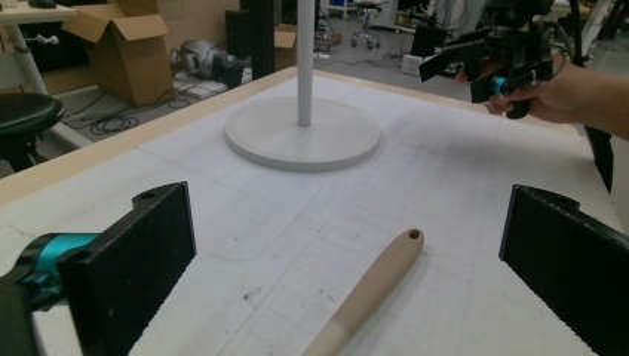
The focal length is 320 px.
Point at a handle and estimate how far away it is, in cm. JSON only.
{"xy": [371, 289], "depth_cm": 22.1}
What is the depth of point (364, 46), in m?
3.71
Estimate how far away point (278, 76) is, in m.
0.72
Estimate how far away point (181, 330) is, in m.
0.20
